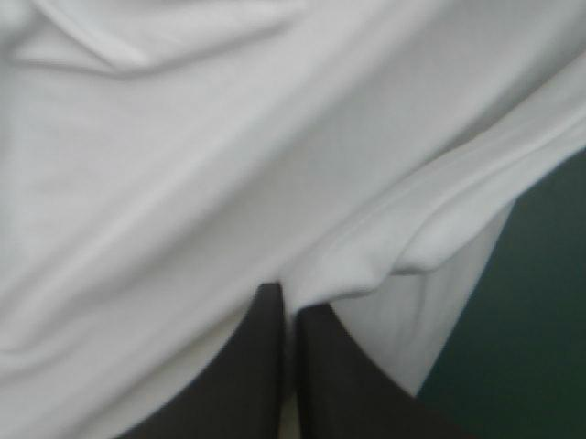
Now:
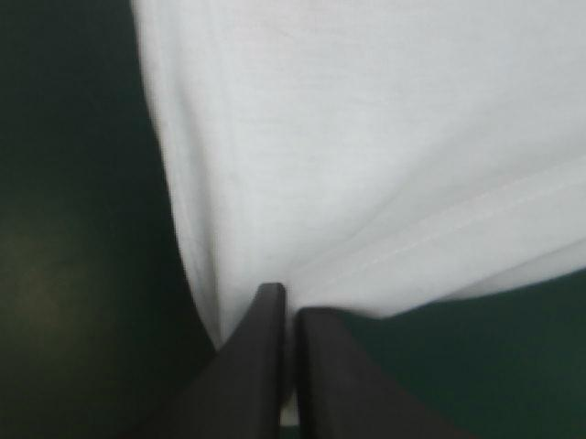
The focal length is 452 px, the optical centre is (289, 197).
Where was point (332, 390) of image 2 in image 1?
on the gripper
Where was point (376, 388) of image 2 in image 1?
on the gripper
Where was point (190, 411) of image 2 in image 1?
on the gripper
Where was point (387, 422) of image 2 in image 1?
on the gripper
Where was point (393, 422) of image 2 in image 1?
on the gripper
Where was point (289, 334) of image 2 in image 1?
on the gripper
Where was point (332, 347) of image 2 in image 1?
on the gripper
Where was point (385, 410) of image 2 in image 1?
on the gripper
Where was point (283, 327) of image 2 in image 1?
on the gripper
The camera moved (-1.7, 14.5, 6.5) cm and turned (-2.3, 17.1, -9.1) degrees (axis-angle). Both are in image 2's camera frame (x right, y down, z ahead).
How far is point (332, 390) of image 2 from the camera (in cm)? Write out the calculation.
In image 1: it moves with the camera, so can't triangulate
Depth: about 7.1 cm
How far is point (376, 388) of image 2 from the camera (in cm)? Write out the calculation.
In image 1: it moves with the camera, so can't triangulate
Depth: about 7.1 cm
